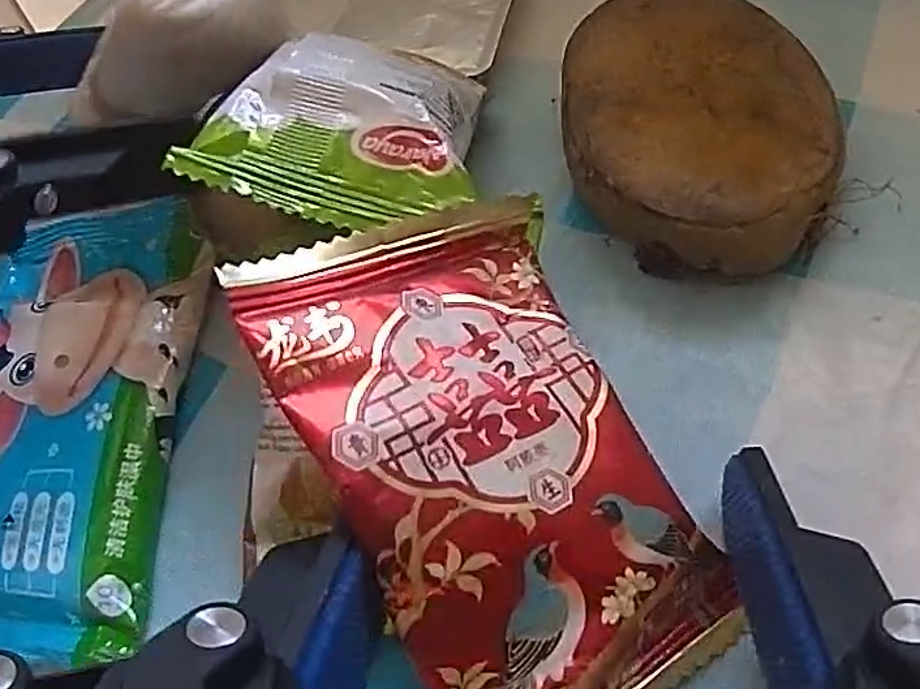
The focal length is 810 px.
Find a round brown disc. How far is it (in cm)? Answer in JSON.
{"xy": [704, 138], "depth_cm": 16.0}
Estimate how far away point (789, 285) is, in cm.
15.3
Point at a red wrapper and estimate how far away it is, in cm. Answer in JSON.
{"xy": [553, 586], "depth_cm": 10.1}
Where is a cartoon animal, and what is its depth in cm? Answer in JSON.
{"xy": [52, 351], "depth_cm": 16.3}
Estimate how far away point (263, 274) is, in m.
0.109
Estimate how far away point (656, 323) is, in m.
0.154
